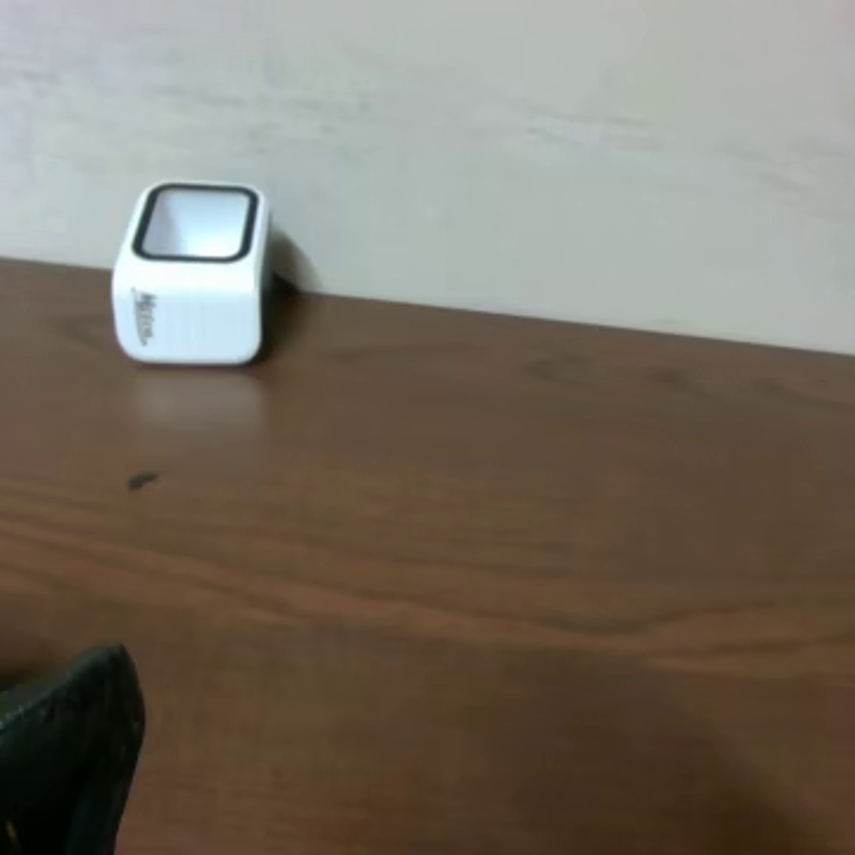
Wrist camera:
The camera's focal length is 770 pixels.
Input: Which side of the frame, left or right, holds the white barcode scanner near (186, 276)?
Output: left
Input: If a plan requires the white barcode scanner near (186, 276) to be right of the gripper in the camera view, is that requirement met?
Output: no
